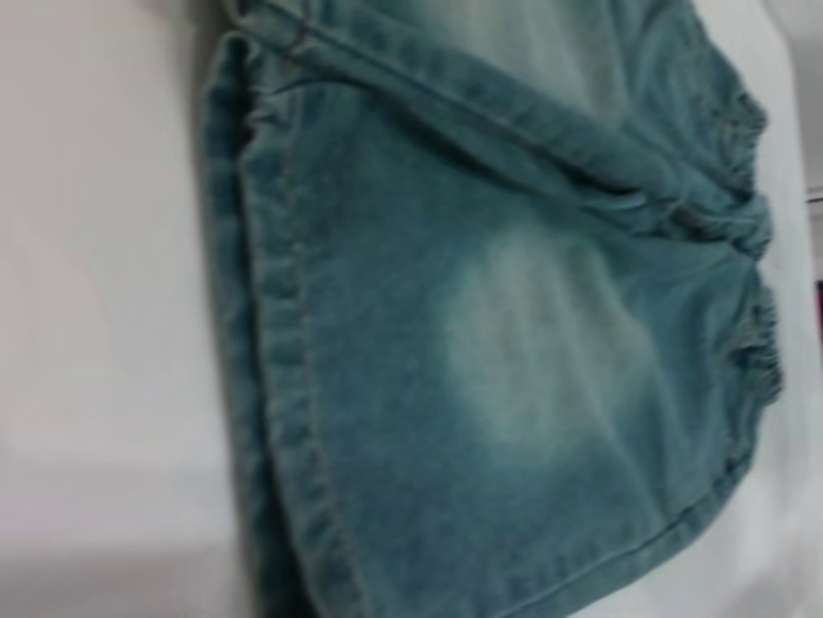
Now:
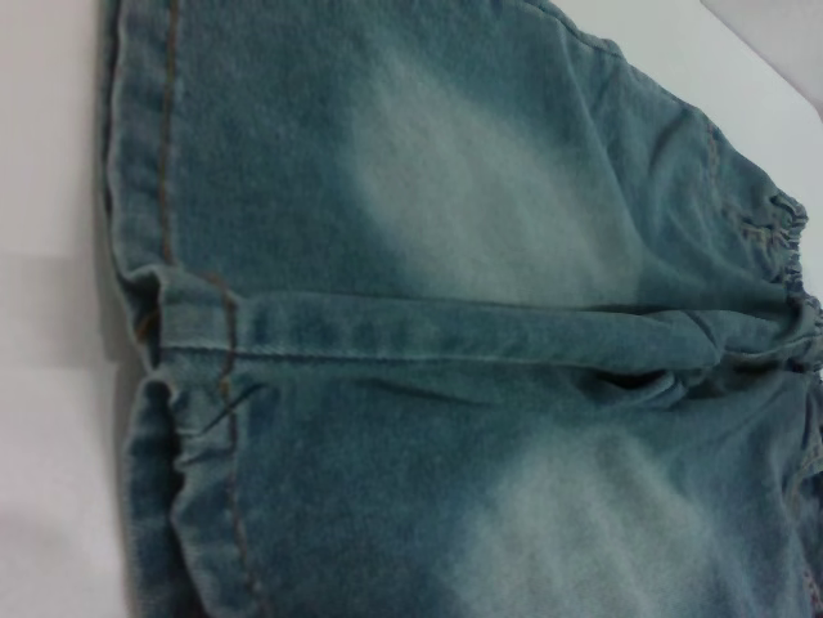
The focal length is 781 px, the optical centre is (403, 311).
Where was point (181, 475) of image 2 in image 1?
[251, 130]
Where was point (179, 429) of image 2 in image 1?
[253, 87]
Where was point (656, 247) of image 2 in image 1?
[637, 106]
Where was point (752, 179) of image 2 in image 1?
[725, 75]
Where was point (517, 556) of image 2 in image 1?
[497, 311]
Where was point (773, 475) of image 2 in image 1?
[707, 332]
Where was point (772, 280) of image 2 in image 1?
[730, 169]
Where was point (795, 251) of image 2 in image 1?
[752, 152]
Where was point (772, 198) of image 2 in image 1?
[739, 97]
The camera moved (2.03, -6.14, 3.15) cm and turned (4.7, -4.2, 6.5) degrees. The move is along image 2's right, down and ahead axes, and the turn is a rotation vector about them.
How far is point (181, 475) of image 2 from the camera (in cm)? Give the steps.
In image 1: (251, 130)
Lens distortion: small
With the camera's turn undone = (251, 130) rotated by (-4.7, 4.2, -6.5) degrees = (296, 213)
Shift in y = 213 - 475 = -262 px
Pixels from centre = 213 - 311 = -98 px
Depth = (focal length · move down - pixels from centre · move ahead) / shift = (781 · (-6.14) - (-98) · 3.15) / (-262) = (-4795.34 - (-308.7)) / (-262) = -4486.64 / (-262) = 17.1 cm
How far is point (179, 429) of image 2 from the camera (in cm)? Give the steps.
In image 1: (253, 87)
Lens distortion: small
With the camera's turn undone = (253, 87) rotated by (-4.7, 4.2, -6.5) degrees = (294, 172)
Shift in y = 172 - 429 = -257 px
Pixels from centre = 172 - 311 = -139 px
Depth = (focal length · move down - pixels from centre · move ahead) / shift = (781 · (-6.14) - (-139) · 3.15) / (-257) = (-4795.34 - (-437.85)) / (-257) = -4357.49 / (-257) = 17.0 cm
